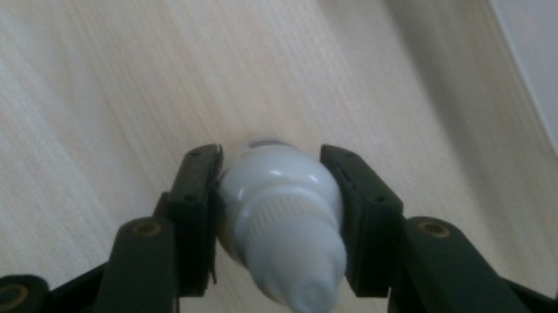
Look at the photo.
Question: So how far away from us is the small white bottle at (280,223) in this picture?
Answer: 68 mm.

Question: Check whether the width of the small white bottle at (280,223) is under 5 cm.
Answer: yep

